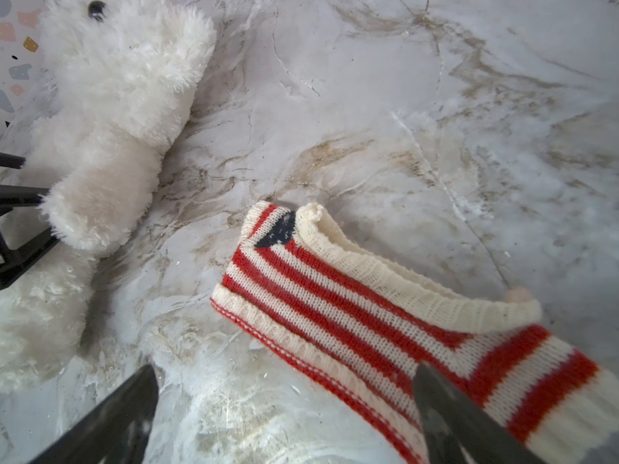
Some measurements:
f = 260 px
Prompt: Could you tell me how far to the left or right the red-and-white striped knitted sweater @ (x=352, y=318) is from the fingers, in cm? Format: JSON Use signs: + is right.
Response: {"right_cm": 4.1}

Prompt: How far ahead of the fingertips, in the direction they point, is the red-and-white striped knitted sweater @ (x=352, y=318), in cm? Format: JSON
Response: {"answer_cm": 5.5}

